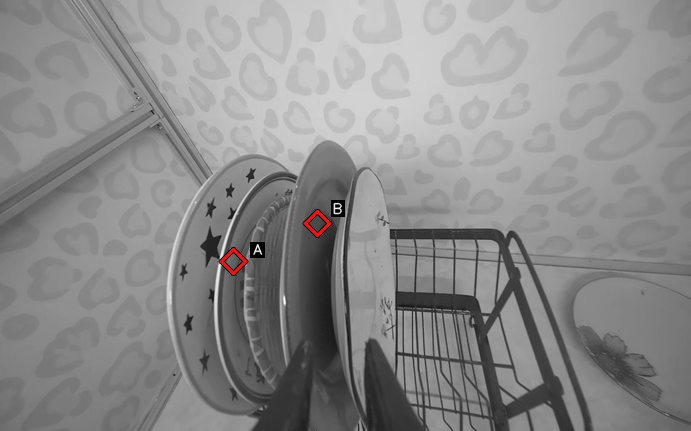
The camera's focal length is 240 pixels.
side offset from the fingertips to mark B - left by 1.0 centimeters
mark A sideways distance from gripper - left by 6.9 centimeters
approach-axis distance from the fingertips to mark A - 7.6 centimeters
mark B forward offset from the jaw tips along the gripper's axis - 7.8 centimeters
